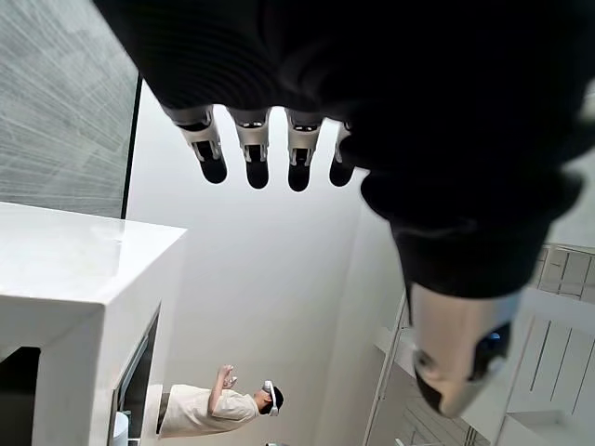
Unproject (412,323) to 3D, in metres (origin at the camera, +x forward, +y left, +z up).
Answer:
(0.079, -0.030, -0.023)

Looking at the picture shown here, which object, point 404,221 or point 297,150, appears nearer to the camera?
point 404,221

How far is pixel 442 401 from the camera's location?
0.321ft

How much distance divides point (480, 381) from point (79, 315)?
1.121 ft

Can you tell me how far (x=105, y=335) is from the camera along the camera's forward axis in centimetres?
30.9

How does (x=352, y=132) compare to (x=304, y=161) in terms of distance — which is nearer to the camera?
(x=352, y=132)

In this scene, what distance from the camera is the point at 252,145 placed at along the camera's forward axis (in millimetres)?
165

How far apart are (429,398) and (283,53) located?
112 millimetres

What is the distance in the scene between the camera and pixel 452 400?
0.312 ft

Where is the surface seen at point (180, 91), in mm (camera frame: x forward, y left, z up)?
(66, 28, 34)

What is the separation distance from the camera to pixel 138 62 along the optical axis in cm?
6.1

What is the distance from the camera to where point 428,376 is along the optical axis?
0.283 feet

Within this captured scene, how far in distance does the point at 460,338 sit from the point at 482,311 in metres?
0.011

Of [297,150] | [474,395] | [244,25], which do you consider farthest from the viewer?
[297,150]

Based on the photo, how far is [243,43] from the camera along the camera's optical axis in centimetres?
5.4

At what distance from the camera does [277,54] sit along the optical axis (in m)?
0.050

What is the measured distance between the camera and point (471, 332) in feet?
0.224

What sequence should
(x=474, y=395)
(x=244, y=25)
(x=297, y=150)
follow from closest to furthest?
(x=244, y=25)
(x=474, y=395)
(x=297, y=150)

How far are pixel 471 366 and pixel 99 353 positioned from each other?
13.67 inches

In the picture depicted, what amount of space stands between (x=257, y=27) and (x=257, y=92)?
0.015m

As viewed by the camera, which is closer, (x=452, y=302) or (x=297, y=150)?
(x=452, y=302)

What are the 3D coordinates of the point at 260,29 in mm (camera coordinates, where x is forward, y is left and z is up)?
(50, 7, 36)
